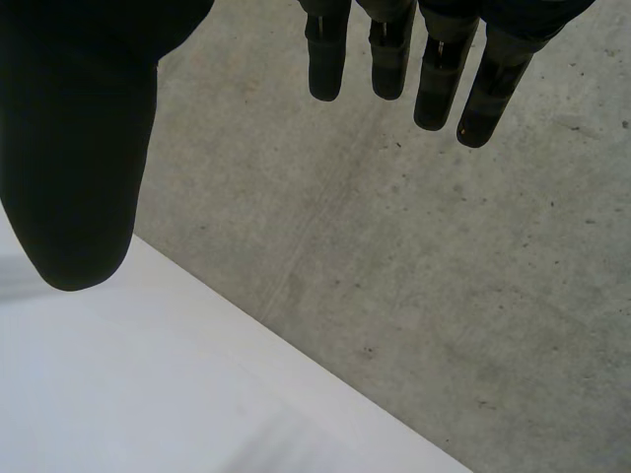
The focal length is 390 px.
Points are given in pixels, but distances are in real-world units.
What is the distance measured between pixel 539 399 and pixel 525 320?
12.7 cm

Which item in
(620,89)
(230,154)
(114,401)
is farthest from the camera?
(230,154)

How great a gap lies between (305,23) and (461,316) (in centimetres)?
62.3

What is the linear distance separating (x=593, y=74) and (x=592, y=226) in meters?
0.24

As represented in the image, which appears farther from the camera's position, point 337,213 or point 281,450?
point 337,213

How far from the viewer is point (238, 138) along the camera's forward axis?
0.80 m

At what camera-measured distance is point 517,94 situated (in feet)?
2.07

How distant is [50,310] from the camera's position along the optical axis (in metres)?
0.50

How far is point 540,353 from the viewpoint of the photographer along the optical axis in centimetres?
61.8

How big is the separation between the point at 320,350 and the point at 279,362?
0.10m

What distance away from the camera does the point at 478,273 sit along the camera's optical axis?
0.65 m

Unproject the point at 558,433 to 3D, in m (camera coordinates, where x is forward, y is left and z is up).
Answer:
(0.609, -0.390, -0.317)

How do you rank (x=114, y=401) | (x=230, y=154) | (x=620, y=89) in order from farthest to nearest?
(x=230, y=154) > (x=620, y=89) > (x=114, y=401)

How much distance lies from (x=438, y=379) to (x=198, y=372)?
403 mm

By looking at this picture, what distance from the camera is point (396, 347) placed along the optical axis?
692 millimetres

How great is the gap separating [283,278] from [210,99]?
0.41m

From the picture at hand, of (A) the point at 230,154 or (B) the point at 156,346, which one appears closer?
(B) the point at 156,346

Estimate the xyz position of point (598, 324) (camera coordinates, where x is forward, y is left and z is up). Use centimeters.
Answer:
(59.2, -44.2, -14.1)

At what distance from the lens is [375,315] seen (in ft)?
2.31

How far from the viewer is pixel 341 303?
0.73 metres

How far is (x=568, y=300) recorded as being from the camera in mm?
606

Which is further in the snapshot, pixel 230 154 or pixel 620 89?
pixel 230 154

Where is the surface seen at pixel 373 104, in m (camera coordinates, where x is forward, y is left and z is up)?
(0.710, -0.112, 0.235)
